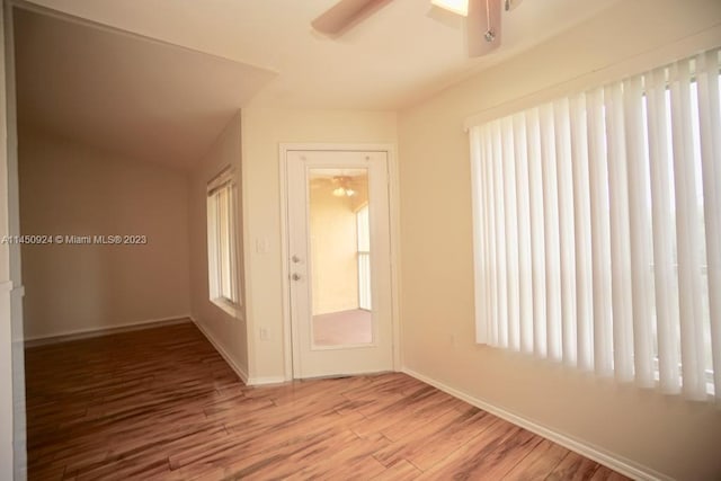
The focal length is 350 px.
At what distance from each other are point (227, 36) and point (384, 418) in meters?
2.64

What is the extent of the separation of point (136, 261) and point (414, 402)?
4.83m

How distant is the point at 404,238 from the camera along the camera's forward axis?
322 cm

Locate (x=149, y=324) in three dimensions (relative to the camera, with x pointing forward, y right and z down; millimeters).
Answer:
(5414, -3309, 1323)

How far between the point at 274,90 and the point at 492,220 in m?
1.94

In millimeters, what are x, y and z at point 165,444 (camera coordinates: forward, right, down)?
(2186, -1236, 1289)

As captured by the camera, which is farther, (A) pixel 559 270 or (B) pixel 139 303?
(B) pixel 139 303

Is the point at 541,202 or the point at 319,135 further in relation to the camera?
the point at 319,135

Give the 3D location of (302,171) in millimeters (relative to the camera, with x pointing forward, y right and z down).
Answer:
(3135, -526, -623)

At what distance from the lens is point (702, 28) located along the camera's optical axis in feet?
4.98

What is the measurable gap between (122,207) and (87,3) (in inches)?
163

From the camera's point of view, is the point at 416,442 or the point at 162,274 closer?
the point at 416,442

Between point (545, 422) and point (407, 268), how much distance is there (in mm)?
1548

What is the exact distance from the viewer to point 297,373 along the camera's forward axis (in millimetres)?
3131

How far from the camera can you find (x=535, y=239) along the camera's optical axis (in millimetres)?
2152

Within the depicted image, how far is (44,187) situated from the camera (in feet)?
15.5

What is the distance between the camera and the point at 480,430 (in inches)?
88.0

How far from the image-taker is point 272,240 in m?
3.08

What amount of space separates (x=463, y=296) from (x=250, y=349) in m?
1.88

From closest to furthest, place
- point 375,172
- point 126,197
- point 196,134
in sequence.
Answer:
point 375,172, point 196,134, point 126,197

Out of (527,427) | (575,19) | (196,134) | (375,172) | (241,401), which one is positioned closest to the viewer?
(575,19)

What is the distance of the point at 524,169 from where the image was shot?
2191mm

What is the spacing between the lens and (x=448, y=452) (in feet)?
6.63
